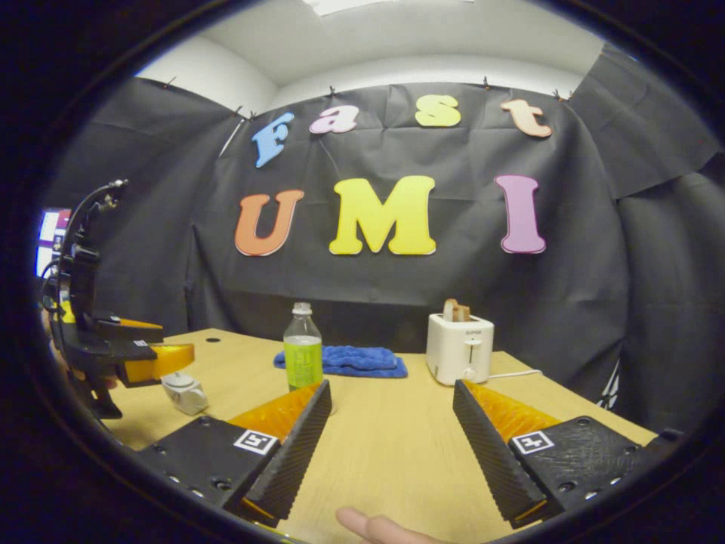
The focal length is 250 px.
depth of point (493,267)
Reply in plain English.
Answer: 0.672 metres.
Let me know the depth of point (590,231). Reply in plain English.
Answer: 0.532 metres.
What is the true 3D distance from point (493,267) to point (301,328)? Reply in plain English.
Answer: approx 0.598 metres
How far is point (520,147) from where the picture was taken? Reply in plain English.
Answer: 0.670 metres or so.
